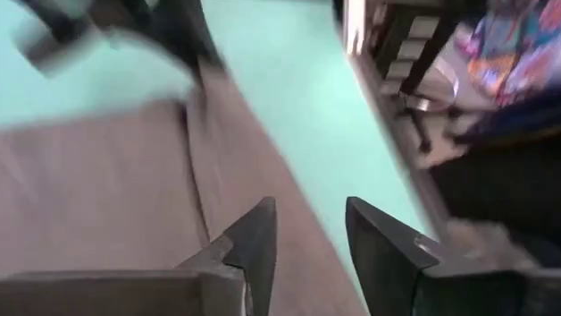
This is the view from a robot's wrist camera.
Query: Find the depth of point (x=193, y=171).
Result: 23.6 cm
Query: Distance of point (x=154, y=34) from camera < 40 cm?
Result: Yes
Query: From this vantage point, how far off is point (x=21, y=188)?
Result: 20.7 cm
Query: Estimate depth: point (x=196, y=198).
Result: 22.3 cm
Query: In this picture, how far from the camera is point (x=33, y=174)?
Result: 21.5 cm
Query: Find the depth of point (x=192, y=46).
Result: 20.8 cm
